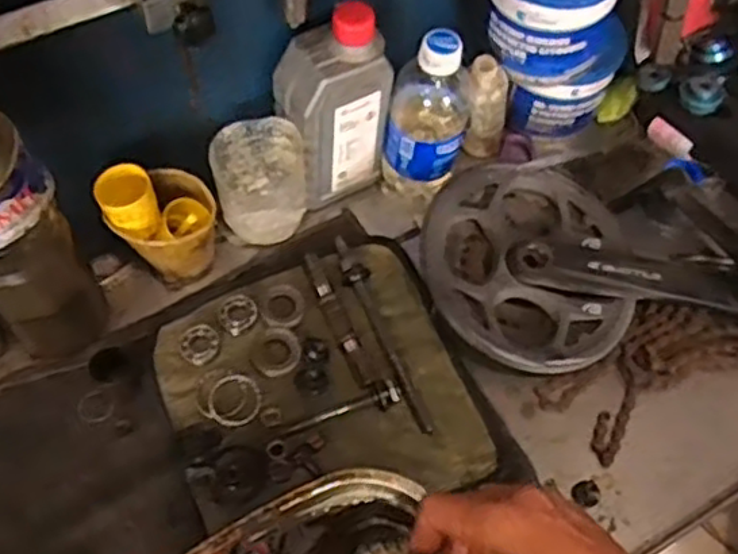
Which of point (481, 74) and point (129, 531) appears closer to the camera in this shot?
point (129, 531)

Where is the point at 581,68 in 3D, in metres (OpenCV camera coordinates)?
(0.176, -0.173, 0.678)

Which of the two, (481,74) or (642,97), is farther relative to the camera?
(642,97)

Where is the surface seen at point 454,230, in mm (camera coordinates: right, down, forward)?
(69, -38, 659)

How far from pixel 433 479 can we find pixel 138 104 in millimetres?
341

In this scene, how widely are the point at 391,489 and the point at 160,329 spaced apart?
0.732 ft

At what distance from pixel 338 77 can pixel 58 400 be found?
1.045 feet

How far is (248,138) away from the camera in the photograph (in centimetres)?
64.3

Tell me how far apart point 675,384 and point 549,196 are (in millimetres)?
179

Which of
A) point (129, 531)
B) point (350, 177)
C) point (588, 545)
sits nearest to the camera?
point (588, 545)

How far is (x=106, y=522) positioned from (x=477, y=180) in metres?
0.38

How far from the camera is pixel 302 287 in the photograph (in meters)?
0.66

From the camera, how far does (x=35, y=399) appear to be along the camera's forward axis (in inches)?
23.85

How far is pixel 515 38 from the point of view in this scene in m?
0.64

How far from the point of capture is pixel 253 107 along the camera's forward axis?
2.100ft

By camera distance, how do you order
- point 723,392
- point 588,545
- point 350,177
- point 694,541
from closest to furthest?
point 588,545
point 723,392
point 350,177
point 694,541

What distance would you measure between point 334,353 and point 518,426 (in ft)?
0.49

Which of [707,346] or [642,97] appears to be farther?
[642,97]

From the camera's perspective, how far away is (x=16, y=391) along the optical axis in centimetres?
60.7

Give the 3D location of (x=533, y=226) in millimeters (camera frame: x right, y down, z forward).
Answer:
(139, -43, 694)

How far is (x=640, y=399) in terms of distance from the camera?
62.2 cm

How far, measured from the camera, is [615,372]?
63.7 centimetres

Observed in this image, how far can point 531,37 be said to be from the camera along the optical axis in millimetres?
635
